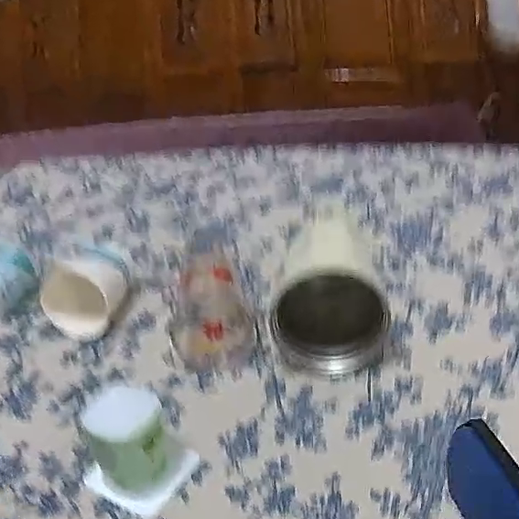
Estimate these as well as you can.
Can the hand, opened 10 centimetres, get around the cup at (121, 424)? yes
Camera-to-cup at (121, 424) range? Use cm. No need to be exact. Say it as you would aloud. thirty-two centimetres
